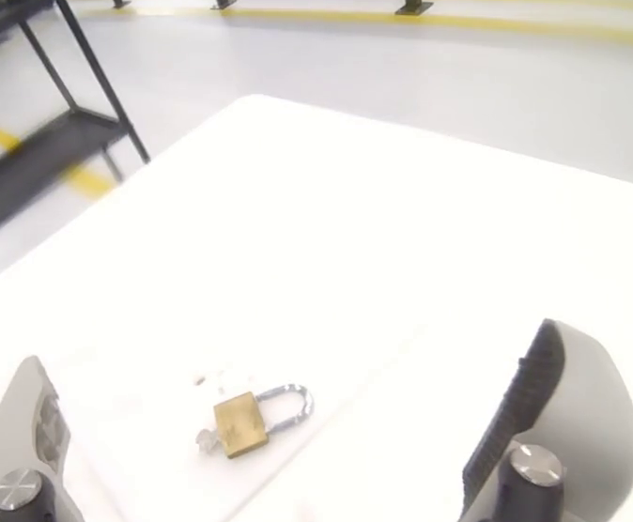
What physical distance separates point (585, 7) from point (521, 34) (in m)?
0.278

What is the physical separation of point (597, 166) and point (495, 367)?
1289mm

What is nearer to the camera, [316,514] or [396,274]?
[316,514]

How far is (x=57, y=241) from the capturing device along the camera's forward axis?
0.577 m

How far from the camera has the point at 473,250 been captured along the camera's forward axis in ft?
1.375

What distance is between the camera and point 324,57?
2.325 m

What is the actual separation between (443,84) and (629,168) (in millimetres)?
788

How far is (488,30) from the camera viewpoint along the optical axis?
2045 millimetres

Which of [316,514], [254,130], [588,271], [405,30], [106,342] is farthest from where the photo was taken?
[405,30]

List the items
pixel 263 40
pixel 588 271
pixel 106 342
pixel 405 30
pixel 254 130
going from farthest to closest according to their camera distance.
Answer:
pixel 263 40 → pixel 405 30 → pixel 254 130 → pixel 106 342 → pixel 588 271

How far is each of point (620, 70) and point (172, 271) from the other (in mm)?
1766

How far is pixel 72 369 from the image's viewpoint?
0.415 m

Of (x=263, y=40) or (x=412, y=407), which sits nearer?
(x=412, y=407)

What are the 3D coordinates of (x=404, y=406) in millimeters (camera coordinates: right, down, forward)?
(65, 106, 324)

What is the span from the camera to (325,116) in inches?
25.45

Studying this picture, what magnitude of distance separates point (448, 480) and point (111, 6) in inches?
184.91

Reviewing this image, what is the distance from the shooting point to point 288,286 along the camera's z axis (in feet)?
1.425

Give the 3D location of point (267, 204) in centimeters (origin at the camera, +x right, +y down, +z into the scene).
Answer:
(-5.8, -6.4, 53.6)

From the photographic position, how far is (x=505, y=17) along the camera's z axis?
6.807 ft

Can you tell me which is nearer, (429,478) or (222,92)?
(429,478)

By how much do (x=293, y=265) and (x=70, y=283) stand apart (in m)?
0.271

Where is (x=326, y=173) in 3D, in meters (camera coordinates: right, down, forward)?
(0.011, -0.101, 0.555)

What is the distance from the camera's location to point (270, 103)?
2.339 feet
